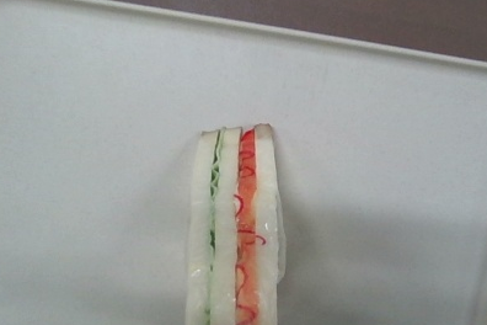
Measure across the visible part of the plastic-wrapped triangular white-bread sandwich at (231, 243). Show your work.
Physical span ≈ 5.3 cm
Edge pixels: (188, 242), (284, 245)
Span in pixels = √((284 - 188)² + (245 - 242)²) = 96 px
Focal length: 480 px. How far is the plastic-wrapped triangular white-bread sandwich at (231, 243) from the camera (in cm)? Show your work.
Depth = focal length × physical span / span in pixels = 480 × 5.3 / 96 = 26.5 cm
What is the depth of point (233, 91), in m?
0.307
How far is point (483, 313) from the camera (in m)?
0.346
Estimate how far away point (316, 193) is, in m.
0.323
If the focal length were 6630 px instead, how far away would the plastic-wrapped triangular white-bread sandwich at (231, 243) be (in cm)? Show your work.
Depth = focal length × physical span / span in pixels = 6630 × 5.3 / 96 = 366.0 cm
